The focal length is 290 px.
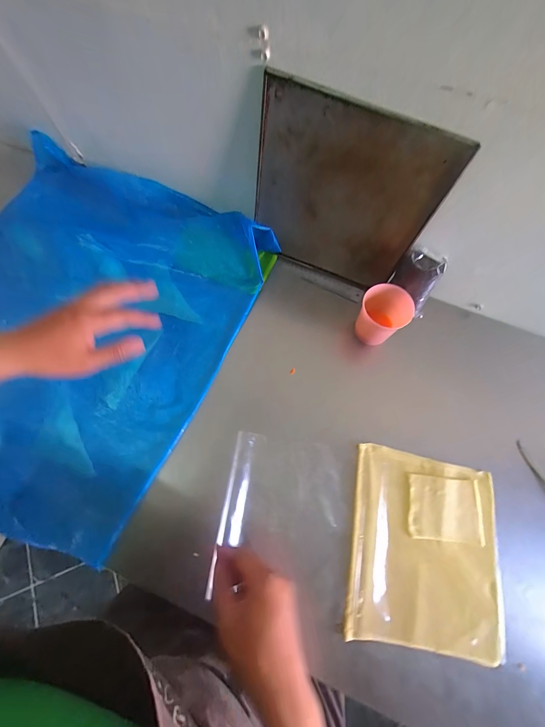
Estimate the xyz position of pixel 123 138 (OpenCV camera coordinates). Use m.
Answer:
(-0.265, -0.398, 0.511)

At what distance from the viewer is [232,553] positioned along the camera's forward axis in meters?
0.331

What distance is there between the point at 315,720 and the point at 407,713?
0.672ft

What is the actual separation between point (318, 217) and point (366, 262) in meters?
0.113

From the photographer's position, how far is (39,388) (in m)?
0.433

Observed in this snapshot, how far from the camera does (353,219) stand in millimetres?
432

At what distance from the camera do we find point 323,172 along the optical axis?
1.272ft

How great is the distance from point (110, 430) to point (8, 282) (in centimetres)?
37.5

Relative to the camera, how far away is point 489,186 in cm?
35.9

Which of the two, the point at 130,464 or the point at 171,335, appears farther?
the point at 171,335

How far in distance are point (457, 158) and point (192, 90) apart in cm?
30.9

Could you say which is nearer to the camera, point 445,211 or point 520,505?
point 445,211

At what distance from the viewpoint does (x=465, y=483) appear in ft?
1.395

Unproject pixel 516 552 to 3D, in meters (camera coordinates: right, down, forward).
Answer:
(0.347, 0.268, 0.410)

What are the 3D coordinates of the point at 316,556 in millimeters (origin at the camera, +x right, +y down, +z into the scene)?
(61, 268, 400)

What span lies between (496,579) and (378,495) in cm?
17.7

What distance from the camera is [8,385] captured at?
16.61 inches

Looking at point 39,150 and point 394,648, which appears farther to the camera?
point 39,150

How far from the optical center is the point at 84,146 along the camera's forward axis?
1.891 ft

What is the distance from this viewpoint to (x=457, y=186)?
0.354 meters

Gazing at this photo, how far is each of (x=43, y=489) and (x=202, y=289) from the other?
15.46 inches
